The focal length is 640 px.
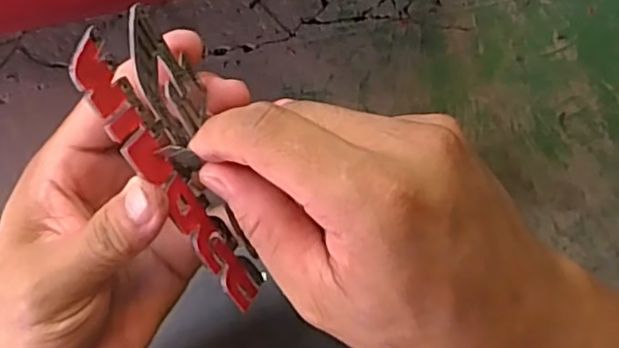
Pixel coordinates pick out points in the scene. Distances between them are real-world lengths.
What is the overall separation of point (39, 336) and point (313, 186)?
130 mm

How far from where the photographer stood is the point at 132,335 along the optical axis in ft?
0.96

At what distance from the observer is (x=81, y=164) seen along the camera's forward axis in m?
0.26

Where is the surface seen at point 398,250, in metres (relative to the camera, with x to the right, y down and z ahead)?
(0.026, 0.021, 0.192)

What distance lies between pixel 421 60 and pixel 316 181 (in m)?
1.30

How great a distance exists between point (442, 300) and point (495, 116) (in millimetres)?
1305

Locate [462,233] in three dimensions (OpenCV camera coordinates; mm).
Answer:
(47, 17, 201)

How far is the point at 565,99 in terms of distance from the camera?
4.797 feet

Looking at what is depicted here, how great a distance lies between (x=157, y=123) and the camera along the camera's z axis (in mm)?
236

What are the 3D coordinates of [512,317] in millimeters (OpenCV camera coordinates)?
(65, 45, 215)

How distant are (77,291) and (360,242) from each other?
11.7 centimetres

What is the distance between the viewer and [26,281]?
0.24 metres

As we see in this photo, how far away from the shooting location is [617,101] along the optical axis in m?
1.48

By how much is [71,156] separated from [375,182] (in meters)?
0.14

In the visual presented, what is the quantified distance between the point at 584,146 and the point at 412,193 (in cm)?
141.1

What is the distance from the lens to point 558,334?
0.23m

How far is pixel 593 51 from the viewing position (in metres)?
1.47

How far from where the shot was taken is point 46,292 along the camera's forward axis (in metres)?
0.24
